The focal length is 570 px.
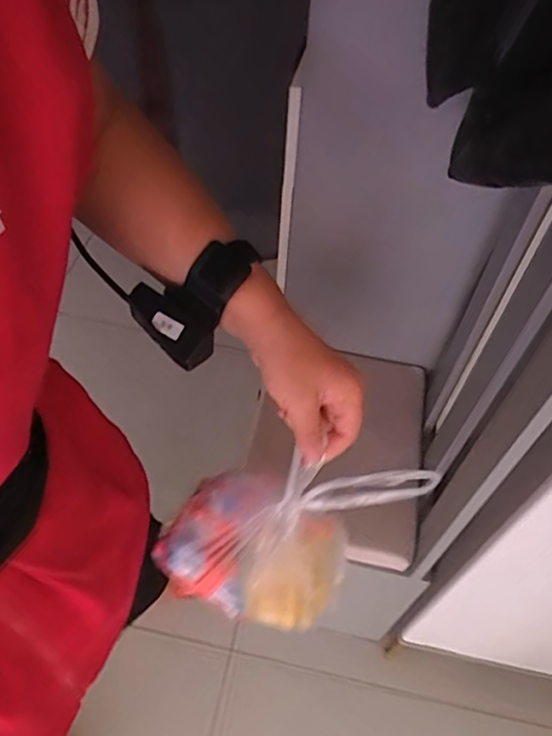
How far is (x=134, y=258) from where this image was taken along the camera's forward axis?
431 millimetres

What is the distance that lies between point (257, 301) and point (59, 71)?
0.203 metres

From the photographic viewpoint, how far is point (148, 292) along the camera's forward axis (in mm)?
422

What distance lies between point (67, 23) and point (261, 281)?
0.206 meters

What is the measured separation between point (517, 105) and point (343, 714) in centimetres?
115.0

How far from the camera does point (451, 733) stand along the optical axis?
1137mm

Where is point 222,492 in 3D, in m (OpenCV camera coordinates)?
(-0.060, 0.141, 0.643)

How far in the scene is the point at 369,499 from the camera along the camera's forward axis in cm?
53.9

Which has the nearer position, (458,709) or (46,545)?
(46,545)

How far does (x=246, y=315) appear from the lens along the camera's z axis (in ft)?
1.335

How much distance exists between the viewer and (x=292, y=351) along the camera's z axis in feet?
1.319

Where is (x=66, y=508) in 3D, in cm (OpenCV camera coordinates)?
(-14.0, 9.4, 38.1)

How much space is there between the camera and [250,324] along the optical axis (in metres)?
0.408

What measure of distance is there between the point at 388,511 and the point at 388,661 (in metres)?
0.522

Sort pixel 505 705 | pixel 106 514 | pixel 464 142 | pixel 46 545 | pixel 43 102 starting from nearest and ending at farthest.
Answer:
pixel 43 102 → pixel 46 545 → pixel 106 514 → pixel 464 142 → pixel 505 705

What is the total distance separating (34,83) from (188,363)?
21.9 centimetres

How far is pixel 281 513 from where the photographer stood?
552mm

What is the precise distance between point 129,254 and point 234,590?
427 mm

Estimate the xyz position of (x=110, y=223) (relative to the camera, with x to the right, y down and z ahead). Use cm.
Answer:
(-12.2, -10.6, 42.0)

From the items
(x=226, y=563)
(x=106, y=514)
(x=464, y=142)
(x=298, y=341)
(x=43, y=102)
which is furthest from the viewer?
(x=226, y=563)

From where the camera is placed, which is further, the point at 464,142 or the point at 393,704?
the point at 393,704

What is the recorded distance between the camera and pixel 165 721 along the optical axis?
1197 mm

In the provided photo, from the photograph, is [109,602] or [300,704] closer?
[109,602]
